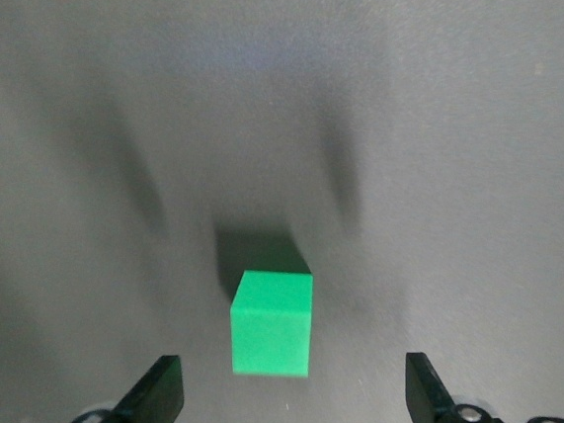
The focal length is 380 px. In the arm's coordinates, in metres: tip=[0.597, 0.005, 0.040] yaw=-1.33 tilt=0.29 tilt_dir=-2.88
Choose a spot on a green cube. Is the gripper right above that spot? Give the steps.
Green cube: pixel (271, 323)
Going straight down, the gripper lands at: (296, 364)
Offset right in the picture ≈ -0.010 m
Offset up in the picture ≈ 0.022 m
Picture right, in the arm's axes = (cos(yaw), sin(yaw)) = (cos(-1.33), sin(-1.33)) = (0.238, -0.971)
Picture up, in the arm's axes = (-sin(yaw), cos(yaw)) = (0.971, 0.238)
Move = offset right * picture right + offset up * picture up = -0.010 * (0.238, -0.971) + 0.022 * (0.971, 0.238) = (0.019, 0.015) m
Target = tip + move = (0.597, 0.005) + (0.019, 0.015) = (0.616, 0.020) m
Distance to move = sqrt(0.019^2 + 0.015^2) = 0.024 m
Lined up (within 0.02 m)? 0.024 >= 0.02, so no
